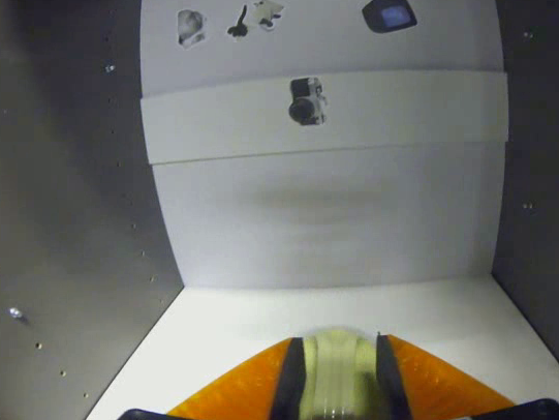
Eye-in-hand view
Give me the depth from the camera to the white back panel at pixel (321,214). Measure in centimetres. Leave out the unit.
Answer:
31.8
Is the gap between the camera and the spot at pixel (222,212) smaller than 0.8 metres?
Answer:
Yes
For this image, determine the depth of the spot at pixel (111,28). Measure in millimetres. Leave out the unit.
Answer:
240
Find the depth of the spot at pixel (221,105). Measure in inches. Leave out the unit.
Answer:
11.6
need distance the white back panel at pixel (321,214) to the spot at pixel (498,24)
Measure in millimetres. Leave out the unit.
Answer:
277
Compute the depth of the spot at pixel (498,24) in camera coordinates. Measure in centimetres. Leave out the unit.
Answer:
22.2
